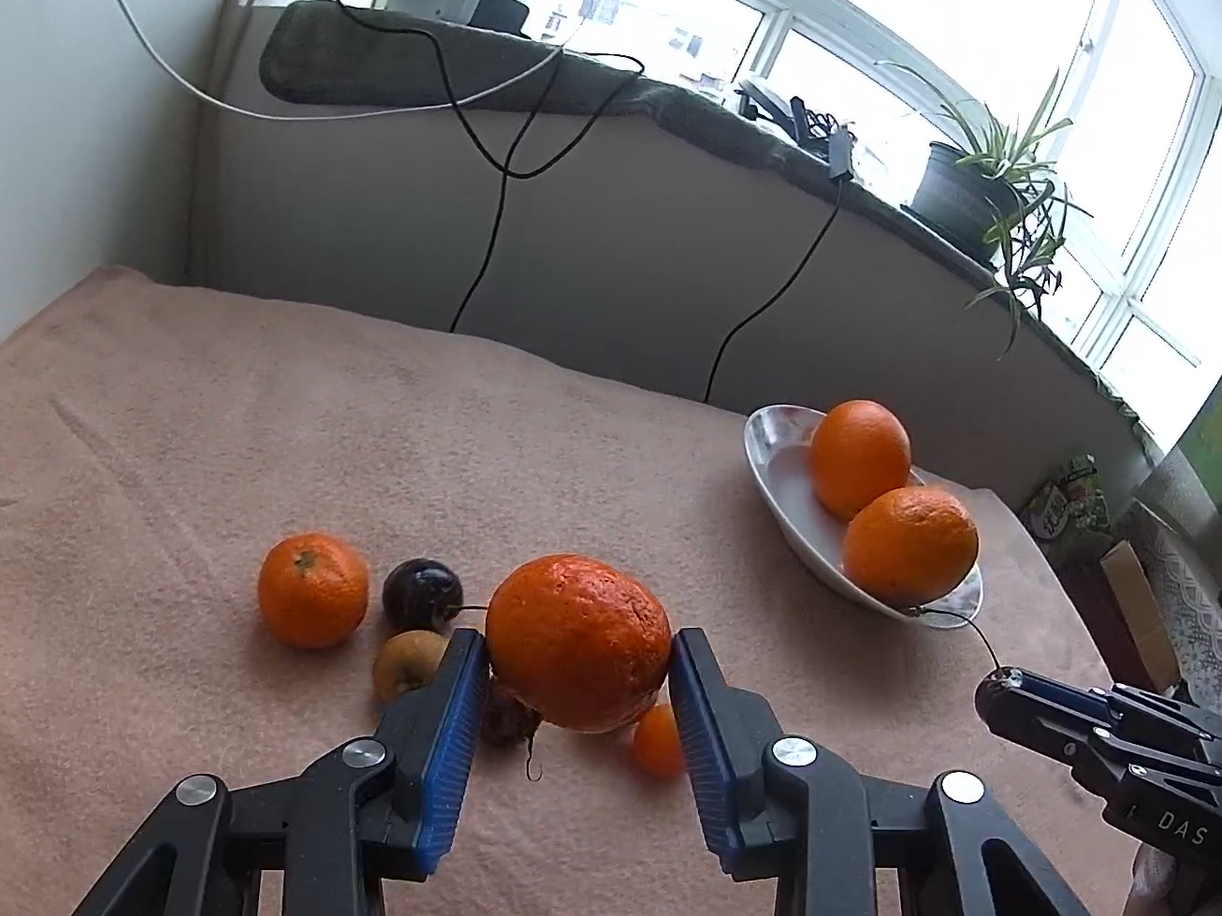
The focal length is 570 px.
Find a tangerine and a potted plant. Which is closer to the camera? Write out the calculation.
Tangerine: at (577, 636), depth ≈ 10.2 cm
Potted plant: at (982, 206), depth ≈ 47.7 cm
Comparison: 10.2 < 47.7
Closer to the camera: tangerine
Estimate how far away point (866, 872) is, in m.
0.049
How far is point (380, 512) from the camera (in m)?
0.221
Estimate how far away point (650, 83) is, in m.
0.362
